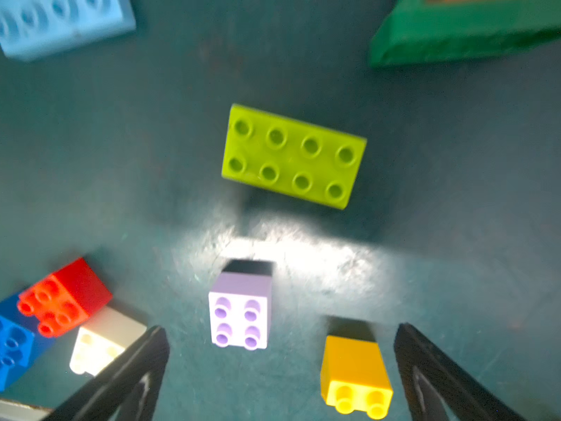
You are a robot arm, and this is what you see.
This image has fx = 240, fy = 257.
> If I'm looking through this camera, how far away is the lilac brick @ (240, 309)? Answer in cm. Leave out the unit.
13.0
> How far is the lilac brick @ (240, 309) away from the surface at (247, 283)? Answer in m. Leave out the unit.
0.014
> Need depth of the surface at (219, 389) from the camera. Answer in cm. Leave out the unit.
17.5
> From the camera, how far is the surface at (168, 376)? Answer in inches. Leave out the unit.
6.9
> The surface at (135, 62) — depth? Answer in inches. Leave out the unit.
4.6
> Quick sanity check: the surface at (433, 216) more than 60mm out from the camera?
Yes.
